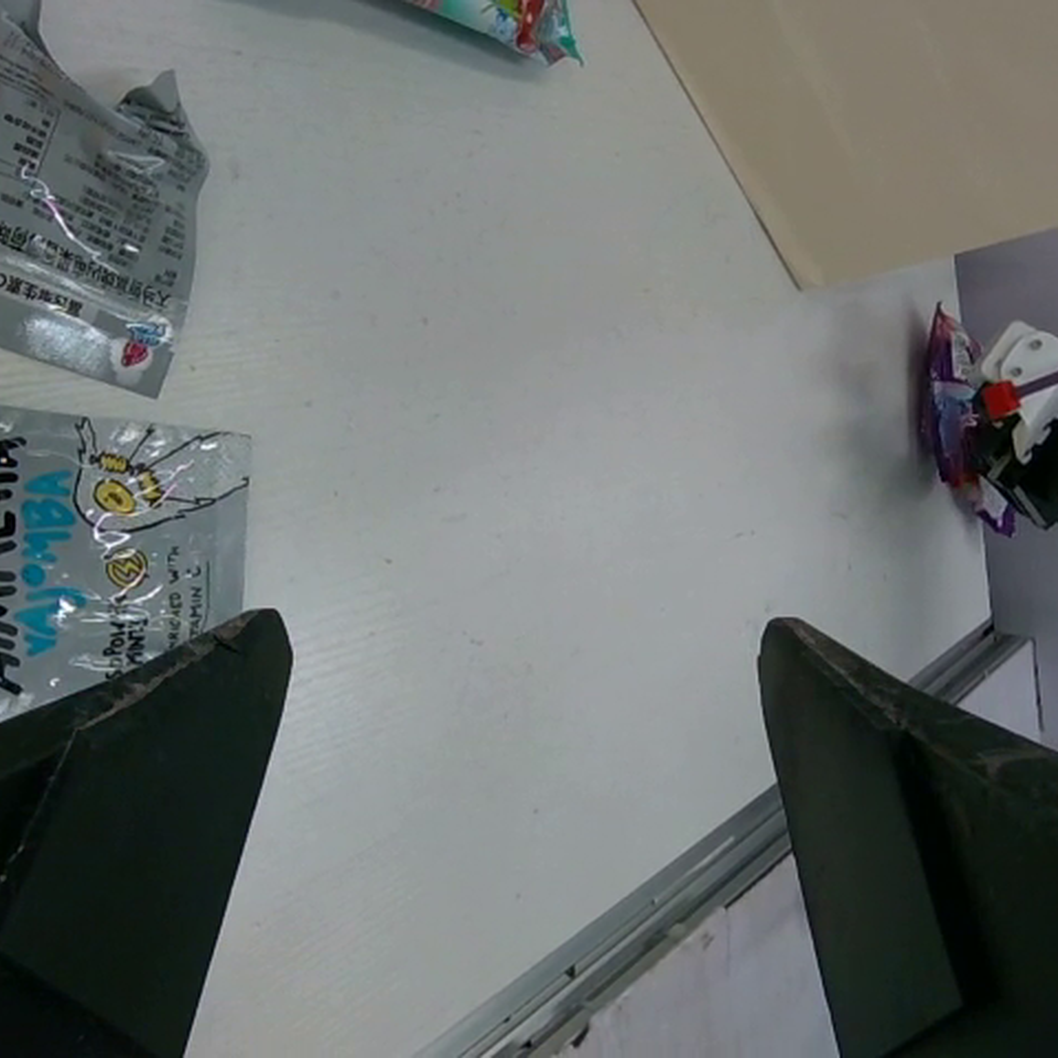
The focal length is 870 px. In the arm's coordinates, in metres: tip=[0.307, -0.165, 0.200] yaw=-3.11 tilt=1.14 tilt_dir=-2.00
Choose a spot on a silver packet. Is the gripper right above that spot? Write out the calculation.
Silver packet: at (25, 208)
Going straight down, the gripper lands at: (153, 617)
Error right in the image ≈ -0.042 m
Error up in the image ≈ 0.121 m
Image right, in the arm's axes = (cos(yaw), sin(yaw)) = (cos(-3.11), sin(-3.11)) = (-1.000, -0.032)
Image up, in the arm's axes = (-sin(yaw), cos(yaw)) = (0.032, -1.000)
Move = error right * image right + error up * image up = -0.042 * (-1.000, -0.032) + 0.121 * (0.032, -1.000) = (0.046, -0.120) m
Goal = tip + move = (0.307, -0.165) + (0.046, -0.120) = (0.353, -0.285) m
Length of the move = sqrt(0.046^2 + (-0.120)^2) = 0.129 m
Lined up (within 0.02 m)? 0.129 >= 0.02, so no
